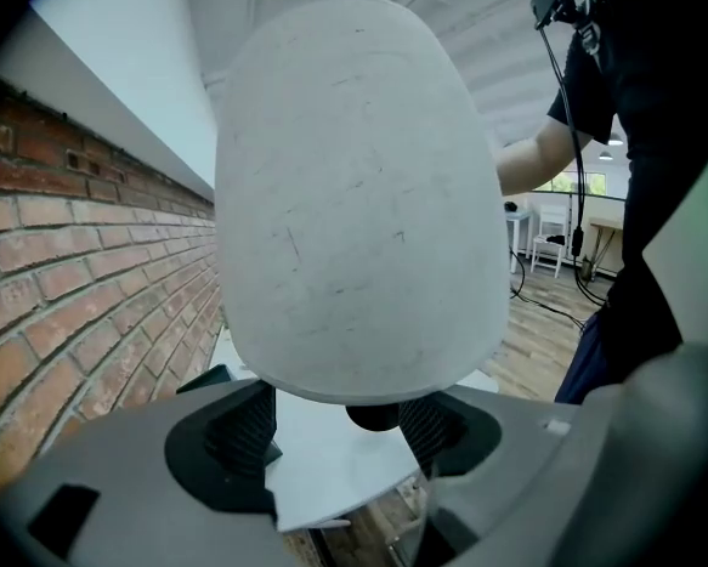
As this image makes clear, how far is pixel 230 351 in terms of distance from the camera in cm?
52.3

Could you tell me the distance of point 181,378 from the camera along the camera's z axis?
0.324 metres

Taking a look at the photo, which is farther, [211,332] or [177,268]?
[211,332]

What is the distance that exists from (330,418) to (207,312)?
67.4cm

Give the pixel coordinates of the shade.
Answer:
(360,192)

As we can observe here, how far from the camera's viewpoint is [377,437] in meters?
0.251

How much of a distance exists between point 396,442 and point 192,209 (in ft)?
4.233

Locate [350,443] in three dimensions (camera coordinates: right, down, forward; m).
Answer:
(-0.002, 0.265, 0.247)

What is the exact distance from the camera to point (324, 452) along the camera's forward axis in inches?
9.29

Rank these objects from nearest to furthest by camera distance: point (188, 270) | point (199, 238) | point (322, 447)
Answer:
1. point (322, 447)
2. point (188, 270)
3. point (199, 238)

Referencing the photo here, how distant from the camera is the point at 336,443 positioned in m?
0.249

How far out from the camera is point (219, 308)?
0.777m

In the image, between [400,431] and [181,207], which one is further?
[181,207]

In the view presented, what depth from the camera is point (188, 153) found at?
19.20 inches

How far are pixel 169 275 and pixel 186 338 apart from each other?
21.4 centimetres

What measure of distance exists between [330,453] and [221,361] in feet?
1.511

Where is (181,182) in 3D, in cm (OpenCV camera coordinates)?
(-76.9, -46.3, 57.2)

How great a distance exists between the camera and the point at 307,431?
273 mm
